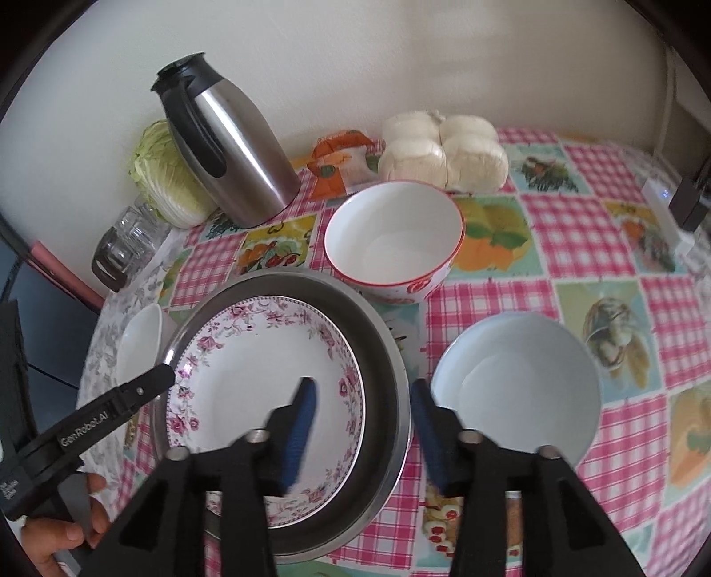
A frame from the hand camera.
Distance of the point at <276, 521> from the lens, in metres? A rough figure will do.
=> 0.13
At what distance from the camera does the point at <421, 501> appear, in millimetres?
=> 164
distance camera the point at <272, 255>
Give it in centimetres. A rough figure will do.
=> 32
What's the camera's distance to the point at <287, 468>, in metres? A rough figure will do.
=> 0.07
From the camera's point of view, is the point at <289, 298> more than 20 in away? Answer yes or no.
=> No
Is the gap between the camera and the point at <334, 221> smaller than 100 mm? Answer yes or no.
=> No
